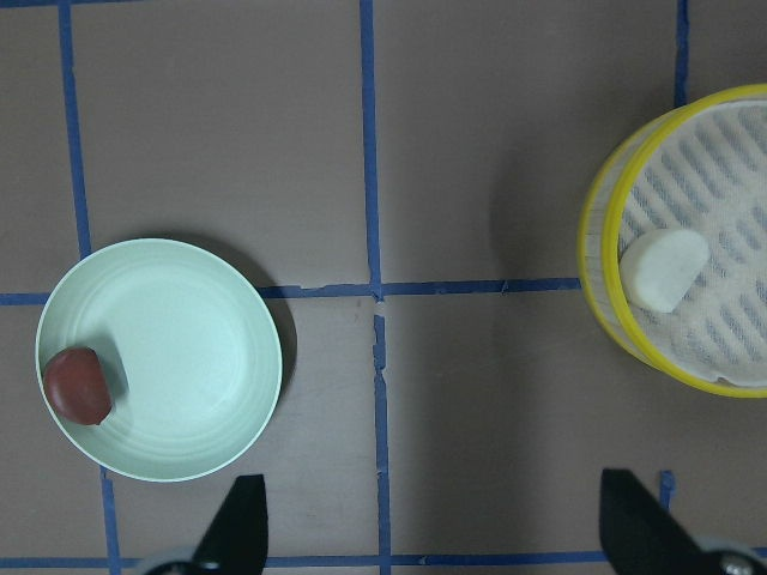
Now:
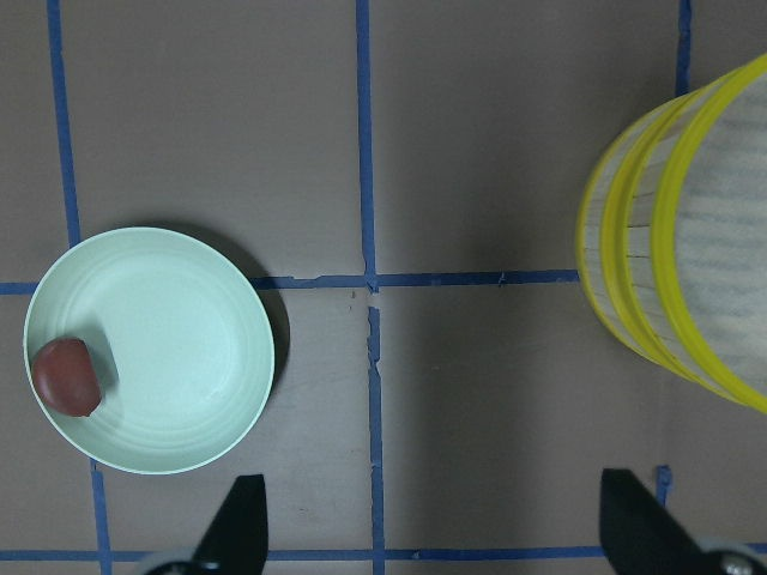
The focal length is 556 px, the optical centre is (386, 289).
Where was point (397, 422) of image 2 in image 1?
[402, 428]
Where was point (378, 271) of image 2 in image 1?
[383, 280]
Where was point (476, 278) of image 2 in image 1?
[480, 286]
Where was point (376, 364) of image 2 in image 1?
[382, 372]
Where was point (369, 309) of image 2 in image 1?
[375, 317]
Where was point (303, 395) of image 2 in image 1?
[310, 403]
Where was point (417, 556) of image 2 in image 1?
[424, 562]
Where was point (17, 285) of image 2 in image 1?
[28, 296]
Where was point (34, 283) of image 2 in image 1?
[45, 294]
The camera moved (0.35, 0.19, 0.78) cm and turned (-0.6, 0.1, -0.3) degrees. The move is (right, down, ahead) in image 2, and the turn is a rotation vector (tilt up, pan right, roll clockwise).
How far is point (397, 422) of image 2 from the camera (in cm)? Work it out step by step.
In image 1: (402, 428)
Lens distortion: small
Corrected for the turn = (402, 428) rotated by (0.6, -0.1, 0.3) degrees = (400, 422)
Parallax in x = 400 - 397 = 3 px, too small to triangulate
Depth by eye ~ 47.1 cm
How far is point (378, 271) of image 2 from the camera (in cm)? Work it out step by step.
In image 1: (383, 280)
Lens distortion: small
Corrected for the turn = (383, 280) rotated by (0.6, -0.1, 0.3) degrees = (382, 274)
Parallax in x = 382 - 378 = 4 px, too small to triangulate
Depth by eye ~ 45.5 cm
